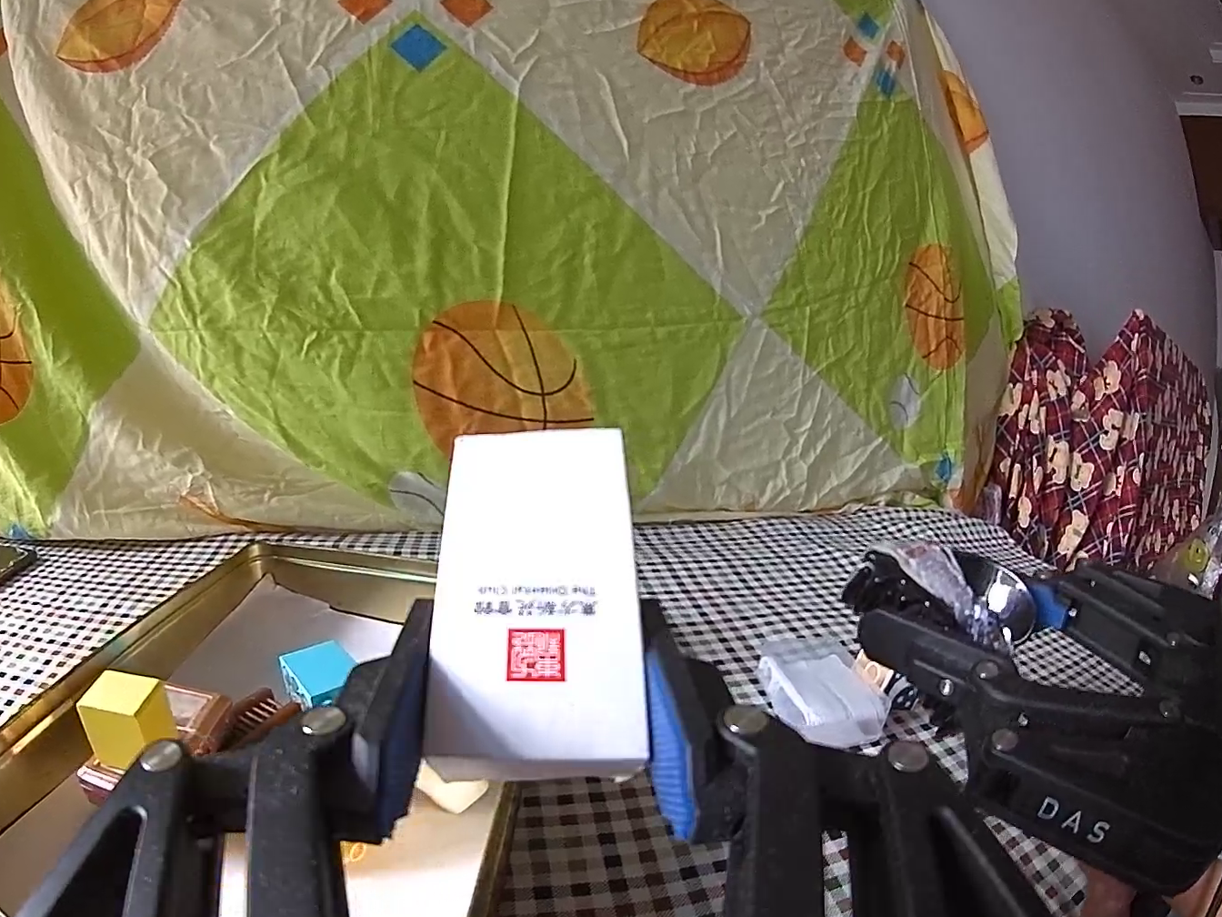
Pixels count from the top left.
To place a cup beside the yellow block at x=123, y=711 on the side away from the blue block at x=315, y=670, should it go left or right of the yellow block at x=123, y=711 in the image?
left
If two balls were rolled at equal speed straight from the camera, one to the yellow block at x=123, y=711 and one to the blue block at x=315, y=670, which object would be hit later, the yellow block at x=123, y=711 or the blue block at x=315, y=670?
the blue block
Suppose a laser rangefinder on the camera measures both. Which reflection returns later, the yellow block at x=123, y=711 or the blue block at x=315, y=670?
the blue block
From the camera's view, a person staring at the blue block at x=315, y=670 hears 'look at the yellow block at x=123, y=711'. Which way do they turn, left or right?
left
